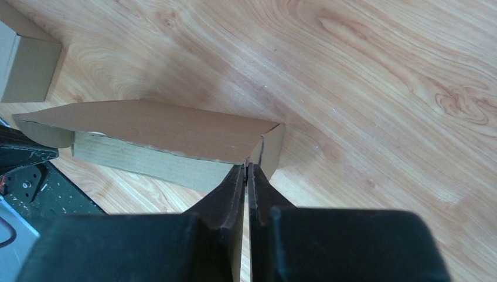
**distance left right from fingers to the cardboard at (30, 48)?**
From here, 0.251 metres left.

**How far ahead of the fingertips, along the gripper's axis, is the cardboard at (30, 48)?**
Roughly 0.189 metres.

